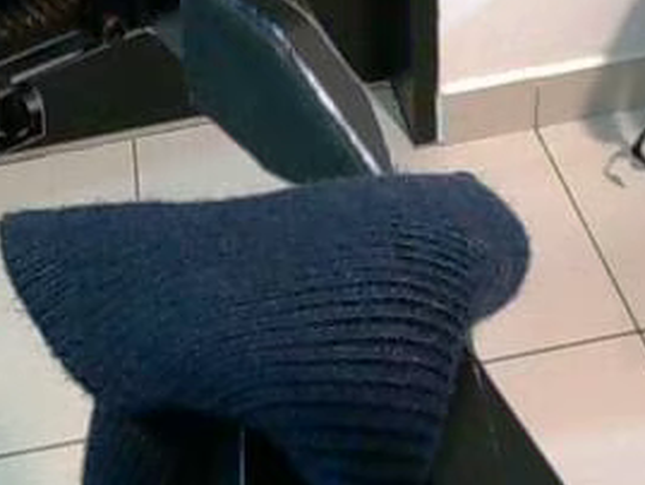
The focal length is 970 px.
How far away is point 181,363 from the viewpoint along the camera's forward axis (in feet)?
0.23

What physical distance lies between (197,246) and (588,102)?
1.22 m

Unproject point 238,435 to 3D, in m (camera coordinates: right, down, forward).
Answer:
(-0.006, 0.014, 0.071)

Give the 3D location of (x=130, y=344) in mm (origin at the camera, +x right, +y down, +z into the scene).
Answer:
(-15, 8, 73)

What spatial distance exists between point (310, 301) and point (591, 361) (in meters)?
1.01

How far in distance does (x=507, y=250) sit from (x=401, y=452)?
26 millimetres

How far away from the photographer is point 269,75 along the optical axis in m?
0.15

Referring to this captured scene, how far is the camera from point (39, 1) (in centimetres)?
15.8

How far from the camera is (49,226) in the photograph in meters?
0.08

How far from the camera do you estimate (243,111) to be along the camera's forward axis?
0.515 feet

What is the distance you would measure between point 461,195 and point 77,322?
0.03m

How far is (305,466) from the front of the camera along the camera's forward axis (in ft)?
0.22

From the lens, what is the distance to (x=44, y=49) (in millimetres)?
158

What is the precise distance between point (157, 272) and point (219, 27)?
0.280ft

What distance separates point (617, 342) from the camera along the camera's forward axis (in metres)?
1.05

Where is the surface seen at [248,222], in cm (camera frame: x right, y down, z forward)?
(-0.6, -0.2, 7.9)

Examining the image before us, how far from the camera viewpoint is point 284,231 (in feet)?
0.25
